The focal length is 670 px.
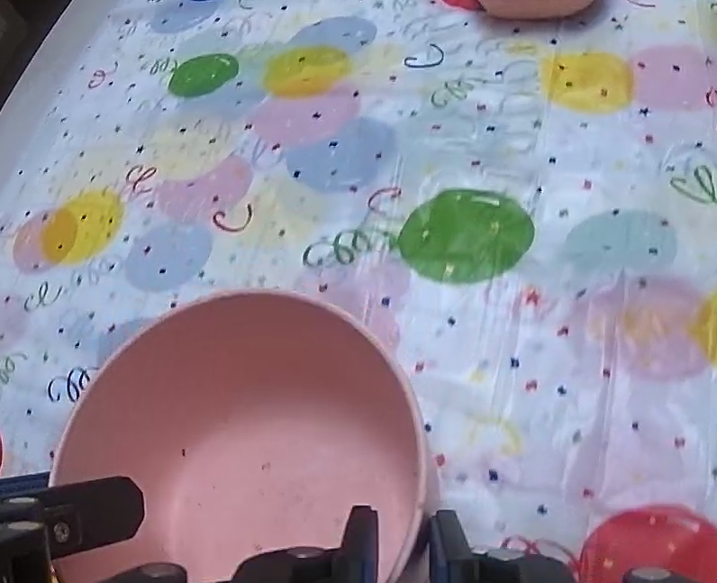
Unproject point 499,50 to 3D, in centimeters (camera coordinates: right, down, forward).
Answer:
(6.5, -11.6, 30.2)

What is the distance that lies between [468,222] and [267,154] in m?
0.105

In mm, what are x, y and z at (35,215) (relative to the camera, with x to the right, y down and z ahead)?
(-179, -45, 341)

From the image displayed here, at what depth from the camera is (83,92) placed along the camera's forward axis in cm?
38.3

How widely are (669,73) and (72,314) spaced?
0.963ft

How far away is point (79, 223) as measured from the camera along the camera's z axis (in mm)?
325

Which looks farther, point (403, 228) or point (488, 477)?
point (403, 228)

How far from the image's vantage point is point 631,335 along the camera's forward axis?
0.217 meters

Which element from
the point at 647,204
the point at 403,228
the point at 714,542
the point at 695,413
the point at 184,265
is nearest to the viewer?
the point at 714,542

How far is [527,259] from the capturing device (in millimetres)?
243

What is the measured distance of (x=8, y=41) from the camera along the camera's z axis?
1913 mm

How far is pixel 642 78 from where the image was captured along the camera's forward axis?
0.271 metres

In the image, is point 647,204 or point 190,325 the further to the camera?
point 647,204

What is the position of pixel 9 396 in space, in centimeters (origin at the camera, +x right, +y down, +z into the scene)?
(-16.5, 4.5, 28.3)

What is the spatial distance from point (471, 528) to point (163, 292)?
165mm

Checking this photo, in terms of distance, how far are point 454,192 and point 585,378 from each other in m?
0.094

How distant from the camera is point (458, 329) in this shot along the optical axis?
237 millimetres

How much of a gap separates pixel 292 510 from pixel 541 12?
0.253 meters

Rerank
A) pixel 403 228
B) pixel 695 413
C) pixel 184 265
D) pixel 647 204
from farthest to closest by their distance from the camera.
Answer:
pixel 184 265, pixel 403 228, pixel 647 204, pixel 695 413

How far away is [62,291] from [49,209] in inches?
2.43

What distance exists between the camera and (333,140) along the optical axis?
300mm

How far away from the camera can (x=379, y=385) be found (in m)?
0.170

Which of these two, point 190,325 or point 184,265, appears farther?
point 184,265
